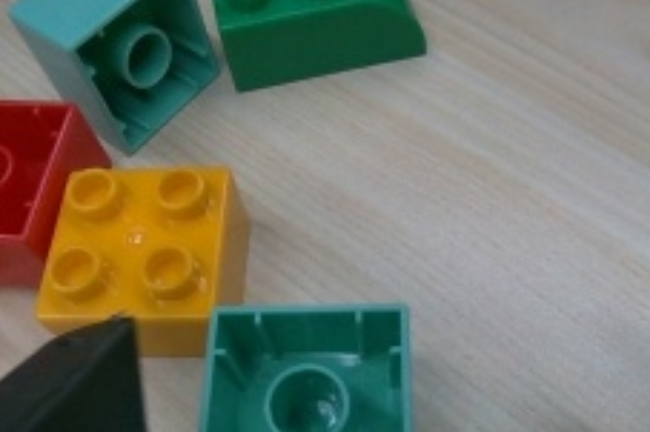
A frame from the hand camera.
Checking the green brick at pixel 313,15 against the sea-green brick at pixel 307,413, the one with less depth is the sea-green brick.
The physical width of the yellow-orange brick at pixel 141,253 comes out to 1.4 inches.
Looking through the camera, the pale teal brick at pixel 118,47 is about 5.1 inches away.
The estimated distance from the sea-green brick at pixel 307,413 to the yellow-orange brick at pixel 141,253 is 1.6 inches.
